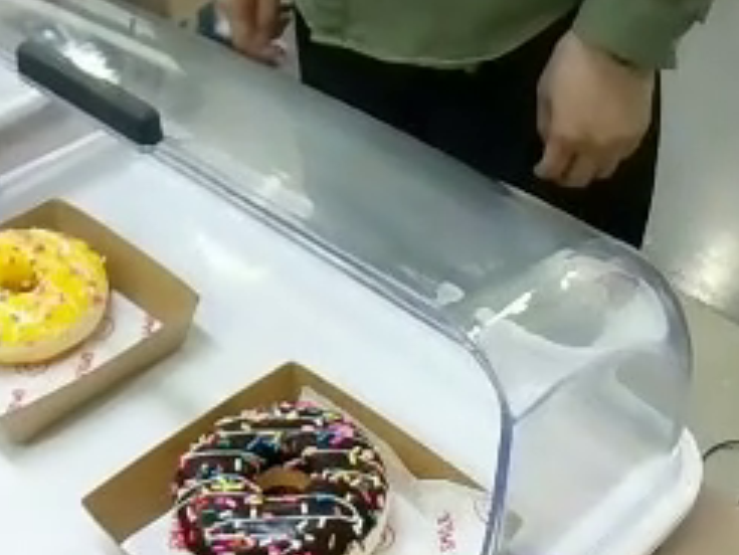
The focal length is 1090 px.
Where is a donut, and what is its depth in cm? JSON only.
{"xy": [285, 487], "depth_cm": 46.3}
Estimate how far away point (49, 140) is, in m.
0.758
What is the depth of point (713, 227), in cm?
185.9
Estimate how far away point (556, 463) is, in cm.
36.4
